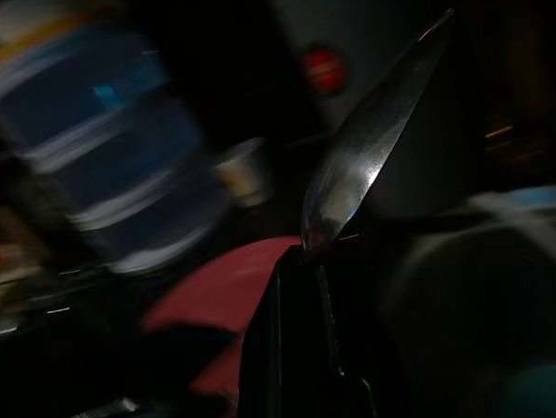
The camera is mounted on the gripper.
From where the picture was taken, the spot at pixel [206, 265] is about 43.3 centimeters away.
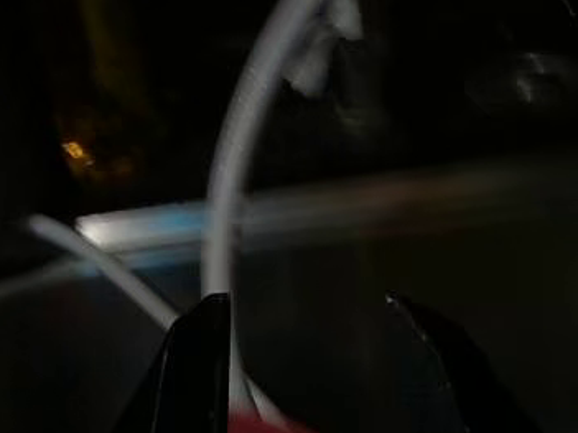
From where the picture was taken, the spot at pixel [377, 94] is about 40.1 centimeters away.
